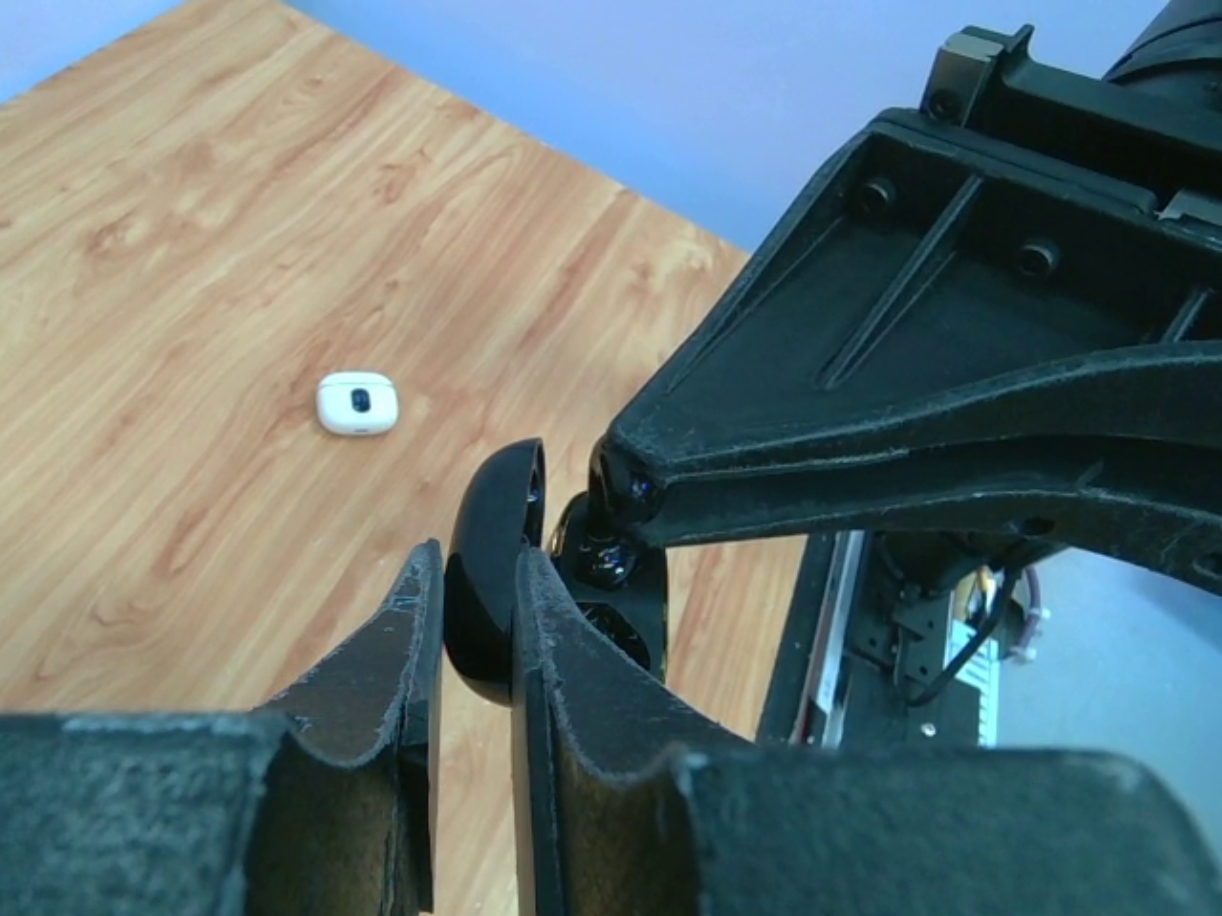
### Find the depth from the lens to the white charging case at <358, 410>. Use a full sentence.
The distance between the lens and the white charging case at <358, 410> is 56.0 cm.

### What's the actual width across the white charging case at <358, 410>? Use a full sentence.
The span of the white charging case at <358, 410> from edge to edge is 5.3 cm.

